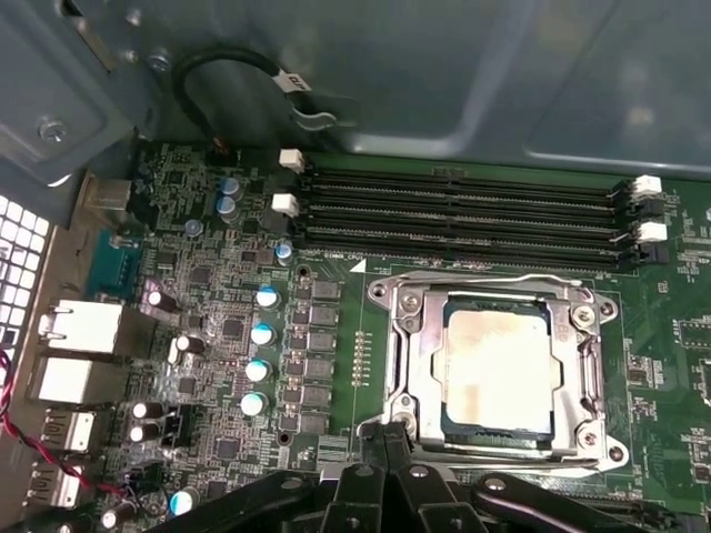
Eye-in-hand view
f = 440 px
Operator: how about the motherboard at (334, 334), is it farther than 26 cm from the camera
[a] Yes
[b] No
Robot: b
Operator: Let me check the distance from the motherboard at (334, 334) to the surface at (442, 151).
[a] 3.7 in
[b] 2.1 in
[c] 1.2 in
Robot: a
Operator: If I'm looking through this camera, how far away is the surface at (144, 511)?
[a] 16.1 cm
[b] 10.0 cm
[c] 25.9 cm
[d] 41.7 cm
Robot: a
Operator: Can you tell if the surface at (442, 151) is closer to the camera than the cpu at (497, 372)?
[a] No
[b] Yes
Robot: a
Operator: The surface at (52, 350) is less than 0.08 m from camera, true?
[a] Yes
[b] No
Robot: b
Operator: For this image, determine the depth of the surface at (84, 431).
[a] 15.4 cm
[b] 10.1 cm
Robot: a
